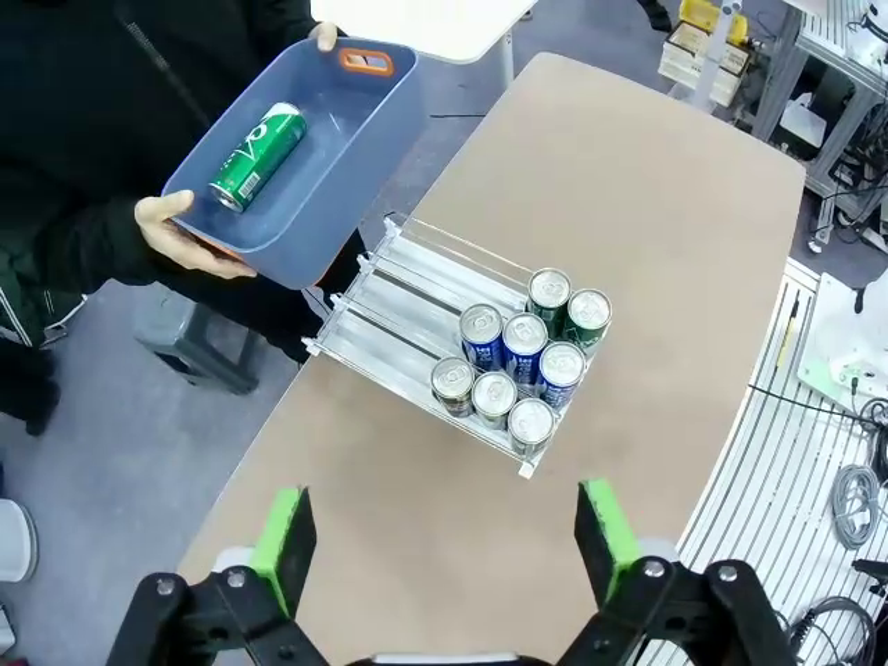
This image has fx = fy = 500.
### Planning a pinch grasp on the Pepsi can located at (525, 336): how wide is it?
A. 4.1 centimeters
B. 2.3 centimeters
A

### How far away does the Pepsi can located at (525, 336) sit from the point where this was shot?
A. 56.3 centimeters
B. 214.9 centimeters
C. 28.8 centimeters
D. 110.0 centimeters
A

